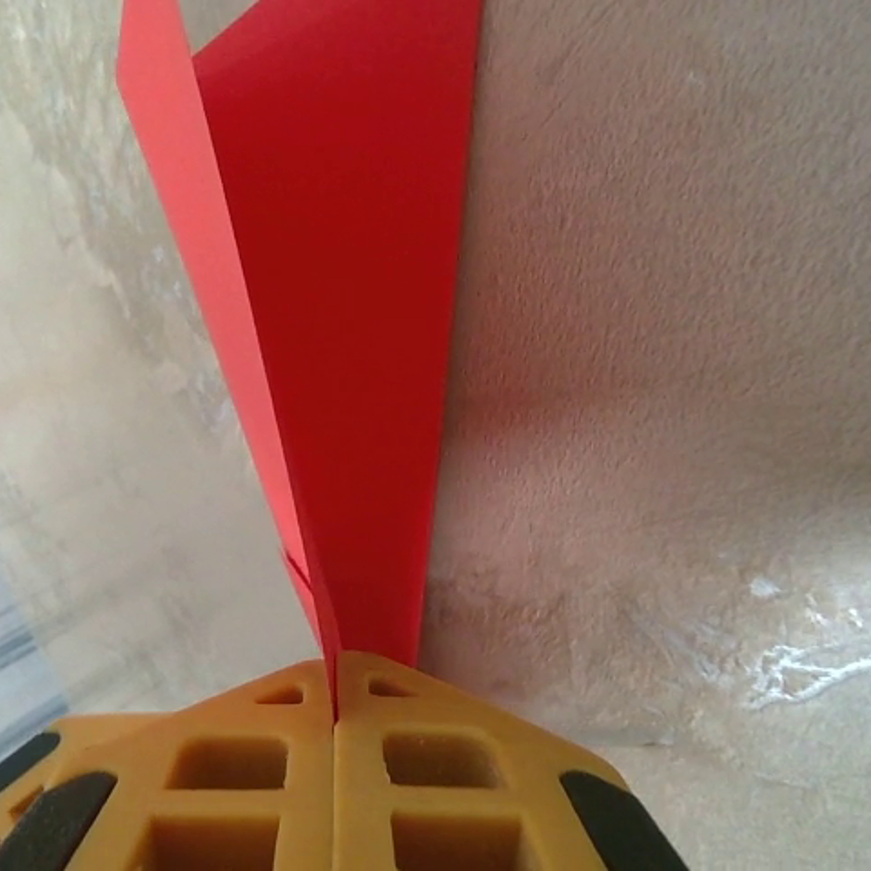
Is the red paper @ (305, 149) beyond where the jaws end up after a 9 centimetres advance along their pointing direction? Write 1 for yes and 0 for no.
0
